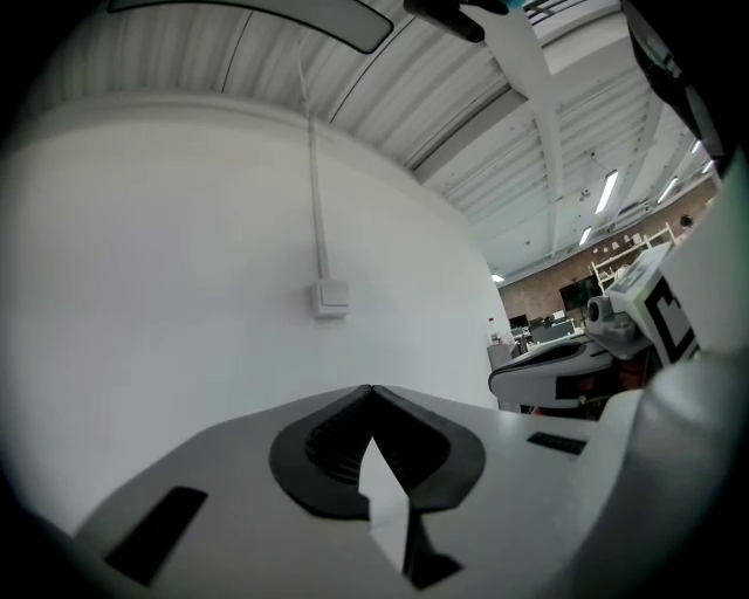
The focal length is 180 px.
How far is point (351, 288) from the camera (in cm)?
48.1
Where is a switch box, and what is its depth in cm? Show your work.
Position in the image: (329, 294)
Edges: (313, 298), (349, 298)
Apparent size = 349 - 313 = 36 px
Real size ~ 8.2 cm
Depth = focal length * real size / apparent size = 180 * 8.2 / 36 = 41.0 cm
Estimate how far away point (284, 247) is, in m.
0.399
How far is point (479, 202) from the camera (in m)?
1.811
